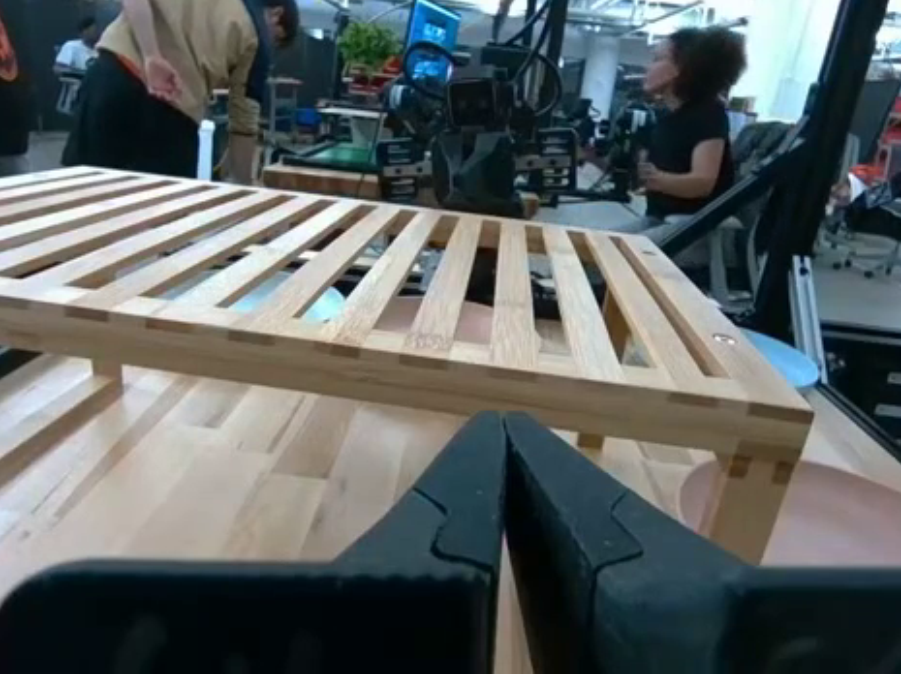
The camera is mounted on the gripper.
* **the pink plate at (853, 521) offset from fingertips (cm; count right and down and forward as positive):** (26.2, 20.9, 25.7)
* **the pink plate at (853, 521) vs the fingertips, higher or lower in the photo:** lower
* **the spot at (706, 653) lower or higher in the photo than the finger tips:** lower
